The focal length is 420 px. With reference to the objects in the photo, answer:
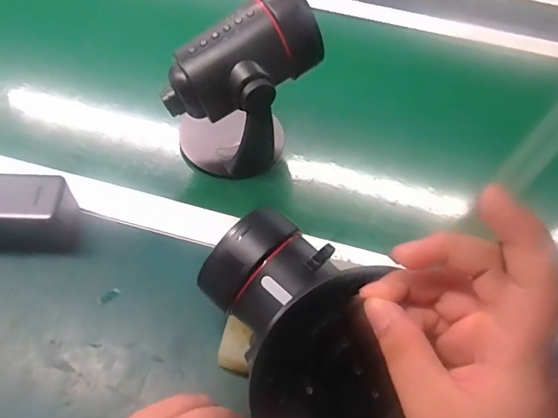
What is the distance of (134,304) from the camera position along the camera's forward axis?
1.226 feet

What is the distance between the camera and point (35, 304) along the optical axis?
0.363 meters

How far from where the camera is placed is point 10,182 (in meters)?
0.369

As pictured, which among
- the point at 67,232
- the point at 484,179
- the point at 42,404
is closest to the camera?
the point at 42,404

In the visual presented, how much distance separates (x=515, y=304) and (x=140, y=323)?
0.305 meters

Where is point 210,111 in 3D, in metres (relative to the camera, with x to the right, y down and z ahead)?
(-0.070, -0.095, 0.425)

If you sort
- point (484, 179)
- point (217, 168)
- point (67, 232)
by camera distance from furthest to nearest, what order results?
point (484, 179) → point (217, 168) → point (67, 232)

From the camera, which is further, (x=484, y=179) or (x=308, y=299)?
(x=484, y=179)

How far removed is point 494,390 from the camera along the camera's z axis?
0.156m

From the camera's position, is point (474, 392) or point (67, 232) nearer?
point (474, 392)

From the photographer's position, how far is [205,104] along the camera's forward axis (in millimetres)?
419

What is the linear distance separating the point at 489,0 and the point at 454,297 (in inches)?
34.06

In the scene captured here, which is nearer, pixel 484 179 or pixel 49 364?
pixel 49 364

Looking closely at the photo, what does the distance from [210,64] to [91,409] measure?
1.053 feet

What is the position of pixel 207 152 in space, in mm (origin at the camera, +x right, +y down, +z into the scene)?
(-84, -62, 481)

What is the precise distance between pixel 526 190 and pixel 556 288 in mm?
863

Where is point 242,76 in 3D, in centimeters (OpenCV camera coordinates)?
(-3.4, -11.7, 38.6)

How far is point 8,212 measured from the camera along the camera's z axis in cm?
35.5

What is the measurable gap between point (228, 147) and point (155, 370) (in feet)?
0.834

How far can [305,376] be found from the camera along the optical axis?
0.206 metres

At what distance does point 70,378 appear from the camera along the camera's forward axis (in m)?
0.329

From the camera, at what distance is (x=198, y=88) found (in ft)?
1.333

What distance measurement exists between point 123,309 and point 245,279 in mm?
157
